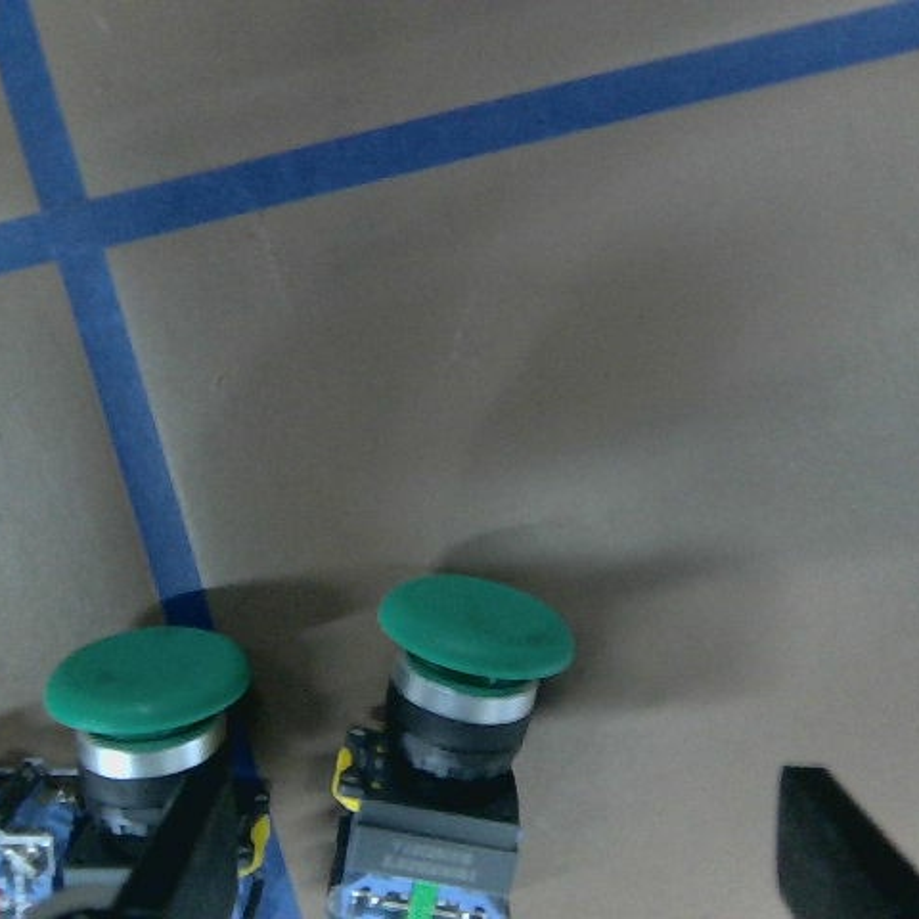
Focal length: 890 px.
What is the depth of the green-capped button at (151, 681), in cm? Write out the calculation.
True size ≈ 3.7 cm
Edges: (45, 703), (247, 663)
Size in pixels = √((247 - 45)² + (703 - 663)²) = 206 px
Distance from the camera = focal length · true size / size in pixels = 890 · 3.7 / 206 = 16.0 cm
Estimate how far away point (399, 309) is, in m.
0.184
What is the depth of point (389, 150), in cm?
17.9
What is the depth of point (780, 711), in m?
0.198
